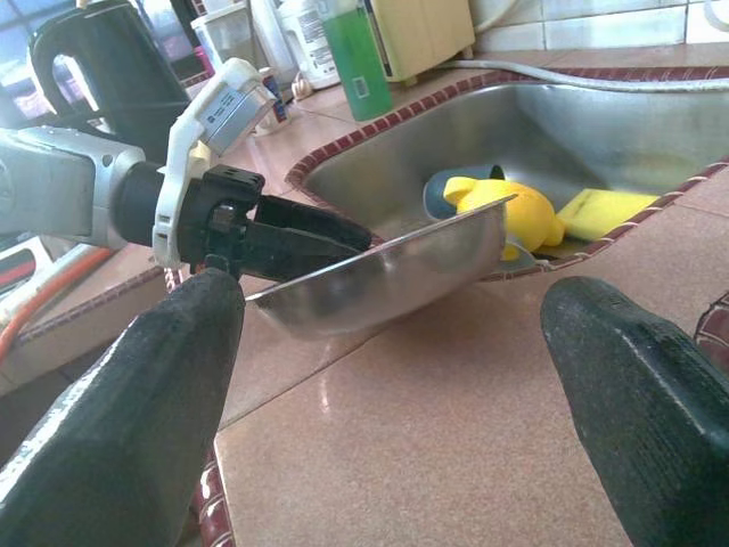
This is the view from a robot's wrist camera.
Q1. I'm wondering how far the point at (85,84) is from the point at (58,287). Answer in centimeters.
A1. 32.7

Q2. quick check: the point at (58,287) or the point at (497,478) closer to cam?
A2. point at (497,478)

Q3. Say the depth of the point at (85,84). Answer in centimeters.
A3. 71.4

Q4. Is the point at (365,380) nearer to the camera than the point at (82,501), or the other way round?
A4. point at (82,501)

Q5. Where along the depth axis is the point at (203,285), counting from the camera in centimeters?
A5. 8.7

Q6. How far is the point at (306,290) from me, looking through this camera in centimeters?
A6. 18.9

